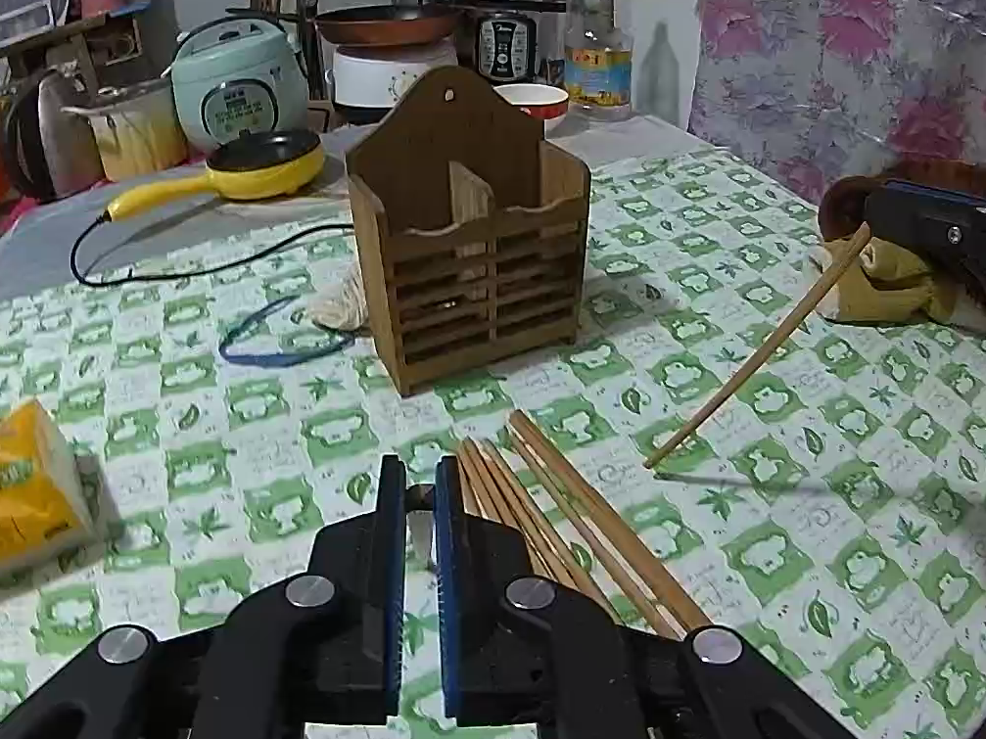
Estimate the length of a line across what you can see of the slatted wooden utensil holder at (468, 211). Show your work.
Real span ≈ 19.9 cm
Edges: (445, 68), (501, 357)
Span in the image = √((501 - 445)² + (357 - 68)²) = 294 px
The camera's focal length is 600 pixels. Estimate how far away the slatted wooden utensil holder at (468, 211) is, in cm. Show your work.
Depth = focal length · real span / span in the image = 600 · 19.9 / 294 = 40.6 cm
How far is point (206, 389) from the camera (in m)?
0.415
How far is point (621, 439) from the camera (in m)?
0.357
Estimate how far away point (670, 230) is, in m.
0.566
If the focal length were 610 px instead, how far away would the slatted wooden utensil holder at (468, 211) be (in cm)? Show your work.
Depth = focal length · real span / span in the image = 610 · 19.9 / 294 = 41.3 cm
